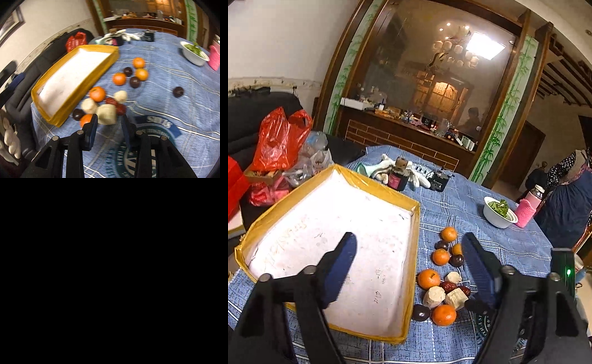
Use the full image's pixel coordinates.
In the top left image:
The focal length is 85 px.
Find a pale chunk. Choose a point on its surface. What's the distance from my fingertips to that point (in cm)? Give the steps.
Where the fingertips would meet: at (109, 117), depth ~ 12.9 cm
Pale chunk: at (107, 114), depth ~ 14.4 cm
Forward = object depth - fingertip depth = 14.4 - 12.9 = 1.5 cm
Right of the fingertips ~ -0.4 cm
Down from the fingertips ~ -0.1 cm
Distance = sqrt(forward**2 + right**2 + down**2) = sqrt(1.5**2 + (-0.4)**2 + (-0.1)**2) = 1.6 cm
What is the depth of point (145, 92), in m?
0.18
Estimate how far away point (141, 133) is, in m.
0.07
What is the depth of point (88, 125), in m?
0.09
